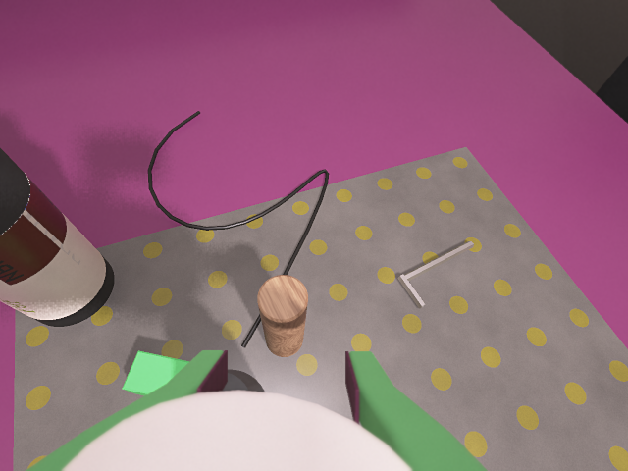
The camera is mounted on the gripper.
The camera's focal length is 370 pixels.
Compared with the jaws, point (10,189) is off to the left.
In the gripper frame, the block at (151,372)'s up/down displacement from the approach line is 0.03m down.
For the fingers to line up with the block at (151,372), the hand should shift 0.09m left.
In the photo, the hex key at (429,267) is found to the right of the gripper.
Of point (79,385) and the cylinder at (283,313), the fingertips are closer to the cylinder at (283,313).
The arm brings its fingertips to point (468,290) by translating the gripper 0.13m right, 0.01m up and 0.14m forward.
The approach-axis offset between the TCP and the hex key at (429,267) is 0.14m.
